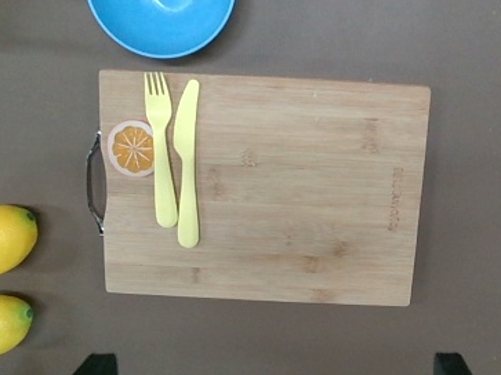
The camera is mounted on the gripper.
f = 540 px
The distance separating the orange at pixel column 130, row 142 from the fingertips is 41.8 centimetres.
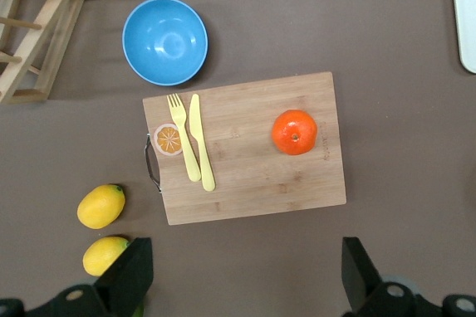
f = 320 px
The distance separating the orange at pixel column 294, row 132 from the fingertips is 34.1 centimetres.
